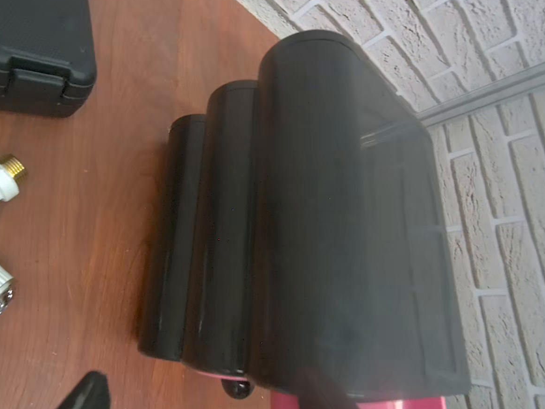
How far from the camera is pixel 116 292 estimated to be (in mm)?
240

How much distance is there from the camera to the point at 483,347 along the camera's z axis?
66.1 cm

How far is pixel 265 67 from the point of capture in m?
0.219

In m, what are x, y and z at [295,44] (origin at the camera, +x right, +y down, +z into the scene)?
(0.013, -0.095, 0.206)

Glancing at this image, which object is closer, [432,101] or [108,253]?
[108,253]

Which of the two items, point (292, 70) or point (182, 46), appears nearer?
point (292, 70)

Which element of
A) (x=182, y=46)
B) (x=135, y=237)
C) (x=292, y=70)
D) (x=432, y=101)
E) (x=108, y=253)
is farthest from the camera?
(x=432, y=101)

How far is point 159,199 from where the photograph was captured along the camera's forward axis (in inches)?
11.37

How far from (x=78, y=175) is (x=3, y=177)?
6.4 centimetres

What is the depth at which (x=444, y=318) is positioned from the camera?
0.234m

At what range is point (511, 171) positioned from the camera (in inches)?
27.54

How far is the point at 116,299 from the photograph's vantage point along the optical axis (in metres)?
0.239

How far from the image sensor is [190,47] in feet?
1.192

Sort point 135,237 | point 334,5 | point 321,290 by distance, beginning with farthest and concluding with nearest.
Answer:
point 334,5
point 135,237
point 321,290

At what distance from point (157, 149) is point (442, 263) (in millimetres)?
253

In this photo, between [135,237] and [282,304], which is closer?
[282,304]

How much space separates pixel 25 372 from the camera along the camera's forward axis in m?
0.181

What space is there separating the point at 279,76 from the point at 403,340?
6.16 inches

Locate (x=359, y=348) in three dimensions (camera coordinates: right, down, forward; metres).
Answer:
(0.036, 0.059, 0.150)

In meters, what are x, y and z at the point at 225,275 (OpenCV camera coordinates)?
(-0.031, 0.042, 0.199)

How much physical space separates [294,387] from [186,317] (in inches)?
3.55

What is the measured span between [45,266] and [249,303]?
15.1cm

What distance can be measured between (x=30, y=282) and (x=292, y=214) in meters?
0.186
